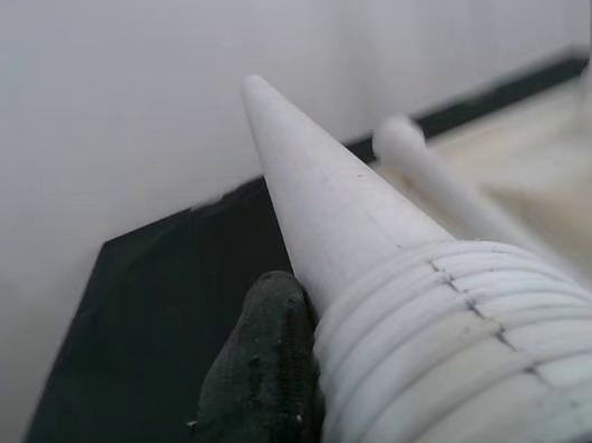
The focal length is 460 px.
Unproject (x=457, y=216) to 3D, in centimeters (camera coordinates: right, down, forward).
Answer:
(11.9, -0.3, 33.6)

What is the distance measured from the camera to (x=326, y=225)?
97 mm

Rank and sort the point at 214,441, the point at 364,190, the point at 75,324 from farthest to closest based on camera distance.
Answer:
the point at 75,324, the point at 364,190, the point at 214,441

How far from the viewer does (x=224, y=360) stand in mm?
70

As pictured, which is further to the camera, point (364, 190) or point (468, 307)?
point (364, 190)

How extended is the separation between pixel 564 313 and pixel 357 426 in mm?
38

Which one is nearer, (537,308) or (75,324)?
(537,308)

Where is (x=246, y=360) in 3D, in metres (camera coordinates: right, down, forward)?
(-0.007, 0.021, 0.067)

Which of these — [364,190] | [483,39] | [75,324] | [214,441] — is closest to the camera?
[214,441]

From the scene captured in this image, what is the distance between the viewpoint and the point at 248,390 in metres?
0.06

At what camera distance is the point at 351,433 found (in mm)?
67

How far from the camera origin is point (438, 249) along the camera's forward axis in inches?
2.94

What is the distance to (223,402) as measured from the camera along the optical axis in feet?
0.21

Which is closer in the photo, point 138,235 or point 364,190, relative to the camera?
point 364,190

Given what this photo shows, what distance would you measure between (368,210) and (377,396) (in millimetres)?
40

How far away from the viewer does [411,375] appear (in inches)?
2.68

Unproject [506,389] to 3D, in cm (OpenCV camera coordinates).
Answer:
(2.9, 2.3, 6.1)

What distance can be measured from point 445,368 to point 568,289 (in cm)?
2.8

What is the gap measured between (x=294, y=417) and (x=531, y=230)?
31.5cm

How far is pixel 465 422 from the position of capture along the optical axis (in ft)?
0.20

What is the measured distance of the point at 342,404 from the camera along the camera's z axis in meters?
0.07

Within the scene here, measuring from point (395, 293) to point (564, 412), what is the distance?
27 mm
